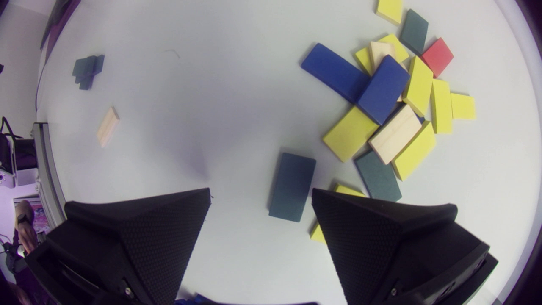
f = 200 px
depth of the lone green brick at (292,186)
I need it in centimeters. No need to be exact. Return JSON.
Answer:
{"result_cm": 12}
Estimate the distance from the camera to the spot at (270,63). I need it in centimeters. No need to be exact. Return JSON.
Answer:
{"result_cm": 12}
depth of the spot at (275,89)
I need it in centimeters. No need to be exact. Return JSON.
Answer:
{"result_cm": 12}
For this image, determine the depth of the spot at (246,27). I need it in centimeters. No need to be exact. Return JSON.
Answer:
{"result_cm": 12}
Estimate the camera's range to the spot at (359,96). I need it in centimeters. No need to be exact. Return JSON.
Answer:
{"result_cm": 10}
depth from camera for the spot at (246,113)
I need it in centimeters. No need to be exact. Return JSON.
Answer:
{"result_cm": 13}
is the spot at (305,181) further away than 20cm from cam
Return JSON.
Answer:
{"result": false}
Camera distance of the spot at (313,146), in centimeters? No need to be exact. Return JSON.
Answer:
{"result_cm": 12}
